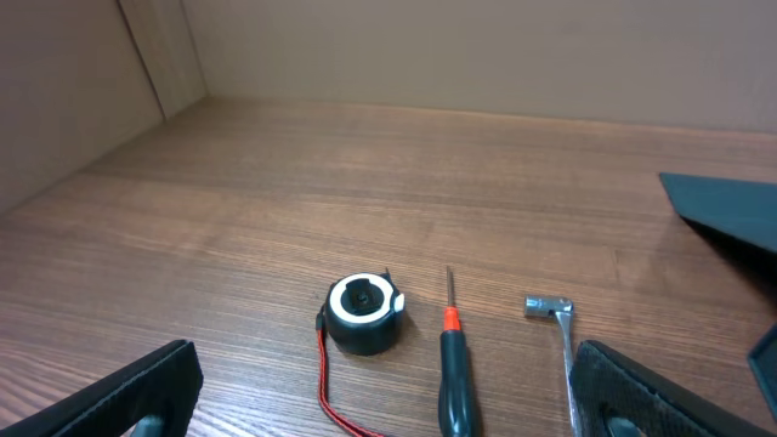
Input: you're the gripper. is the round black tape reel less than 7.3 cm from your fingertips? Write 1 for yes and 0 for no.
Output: 0
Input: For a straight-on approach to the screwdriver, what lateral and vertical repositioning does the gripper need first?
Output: 3.9 cm right, then 12.1 cm down.
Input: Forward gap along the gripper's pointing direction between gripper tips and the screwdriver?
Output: 7.9 cm.
